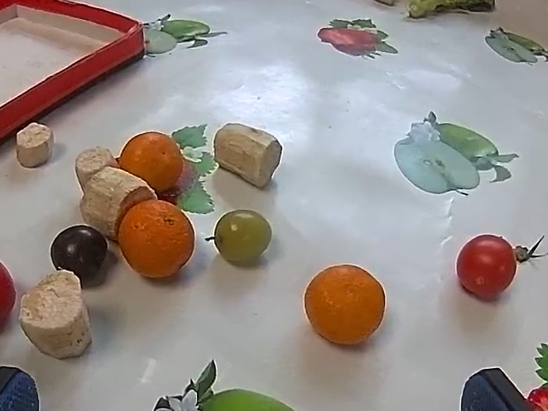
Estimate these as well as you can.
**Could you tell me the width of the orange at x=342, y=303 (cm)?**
3.4 cm.

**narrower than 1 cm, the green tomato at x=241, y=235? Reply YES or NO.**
NO.

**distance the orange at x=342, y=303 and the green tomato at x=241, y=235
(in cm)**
6.0 cm.

